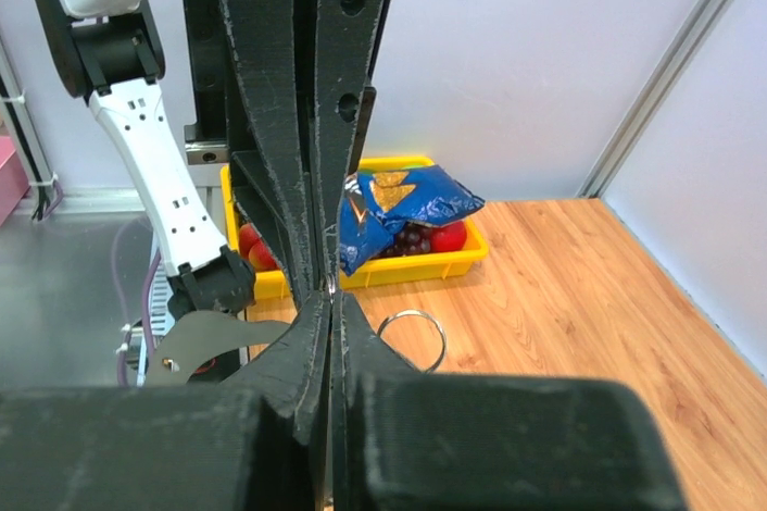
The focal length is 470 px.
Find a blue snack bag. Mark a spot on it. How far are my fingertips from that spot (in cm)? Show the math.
Where the fingertips would meet: at (312, 304), depth ≈ 14.9 cm
Blue snack bag: at (414, 195), depth ≈ 67.3 cm
Forward = object depth − fingertip depth = 67.3 − 14.9 = 52.4 cm
Right of the fingertips ≈ 12.6 cm
Down from the fingertips ≈ -9.3 cm
Straight-line distance = √(forward² + right² + down²) = √(52.4² + 12.6² + (-9.3)²) = 54.7 cm
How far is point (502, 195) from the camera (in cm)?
94.0
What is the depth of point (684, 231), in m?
0.77
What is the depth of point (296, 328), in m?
0.11
